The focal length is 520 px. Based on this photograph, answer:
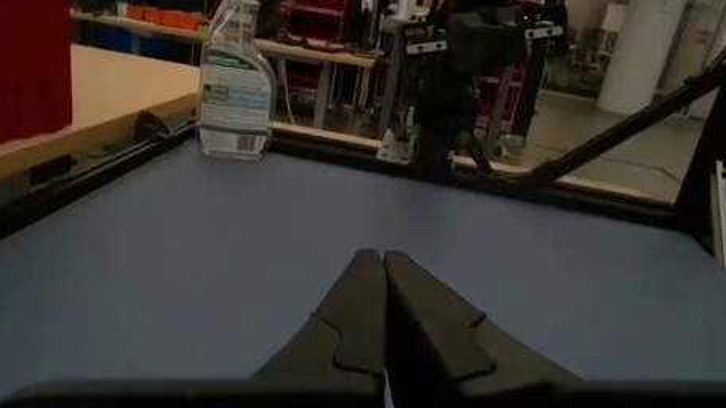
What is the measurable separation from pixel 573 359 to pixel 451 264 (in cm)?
15.1

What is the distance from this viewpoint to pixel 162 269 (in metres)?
0.42

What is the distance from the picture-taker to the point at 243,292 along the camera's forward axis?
1.361ft

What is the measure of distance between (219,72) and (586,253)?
51.0 centimetres

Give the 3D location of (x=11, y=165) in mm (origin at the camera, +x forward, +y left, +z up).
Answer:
(539, 377, 41)

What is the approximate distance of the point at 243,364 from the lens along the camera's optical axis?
33.8 centimetres

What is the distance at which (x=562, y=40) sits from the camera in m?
0.57

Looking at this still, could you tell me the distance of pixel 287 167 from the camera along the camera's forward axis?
718 mm

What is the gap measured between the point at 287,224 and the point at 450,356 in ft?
1.60

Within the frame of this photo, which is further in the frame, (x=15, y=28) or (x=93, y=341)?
(x=15, y=28)

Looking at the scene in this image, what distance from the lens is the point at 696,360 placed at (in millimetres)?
436

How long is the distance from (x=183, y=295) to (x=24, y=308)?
0.11 m

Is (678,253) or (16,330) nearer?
(16,330)

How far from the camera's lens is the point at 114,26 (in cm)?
309.9

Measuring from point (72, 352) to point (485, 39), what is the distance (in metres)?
0.45

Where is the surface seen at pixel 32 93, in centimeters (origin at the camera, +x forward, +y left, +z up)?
(57.6, 38.0, 12.7)

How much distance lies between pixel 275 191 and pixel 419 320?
0.56m

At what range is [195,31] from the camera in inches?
119.48

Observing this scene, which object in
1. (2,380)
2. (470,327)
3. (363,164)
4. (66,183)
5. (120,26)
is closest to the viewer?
(470,327)

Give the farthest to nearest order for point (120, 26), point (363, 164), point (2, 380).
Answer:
point (120, 26) → point (363, 164) → point (2, 380)

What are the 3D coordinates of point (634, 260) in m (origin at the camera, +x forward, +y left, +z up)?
(0.613, -0.316, -0.065)

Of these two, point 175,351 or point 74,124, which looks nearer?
point 175,351

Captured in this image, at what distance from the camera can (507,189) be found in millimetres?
754
